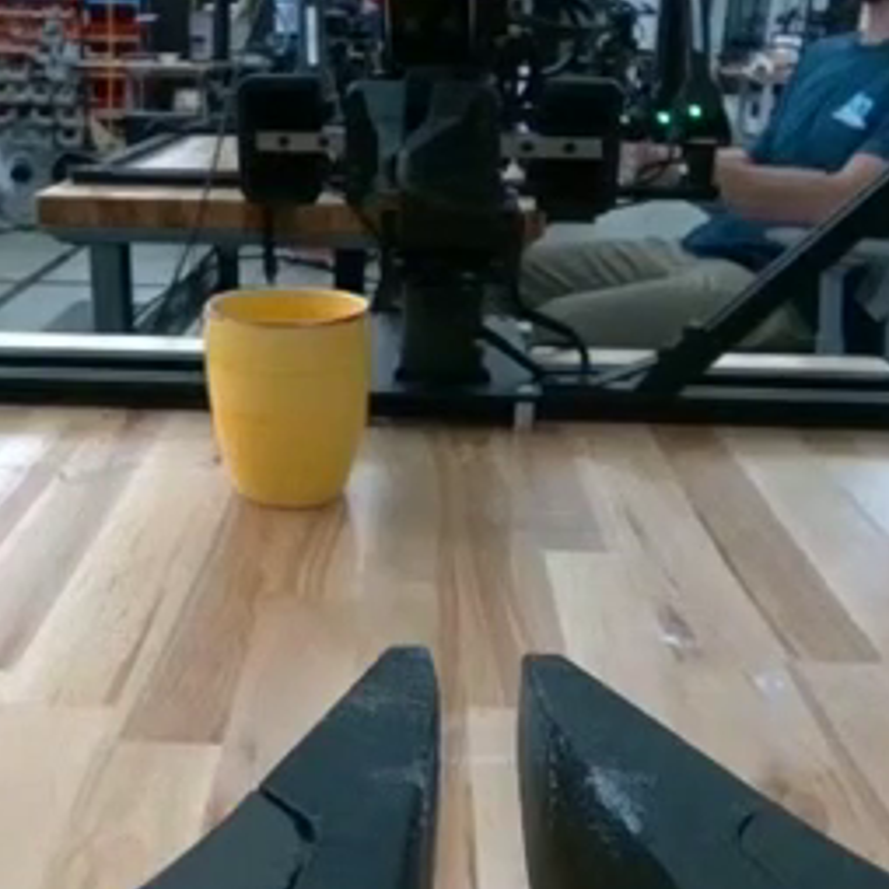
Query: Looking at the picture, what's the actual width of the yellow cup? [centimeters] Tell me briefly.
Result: Maybe 8.3 cm.
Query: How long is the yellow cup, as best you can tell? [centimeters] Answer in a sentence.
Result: It measures roughly 12.2 cm.
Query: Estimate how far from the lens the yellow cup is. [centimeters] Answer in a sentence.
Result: The camera is 58.6 cm from the yellow cup.
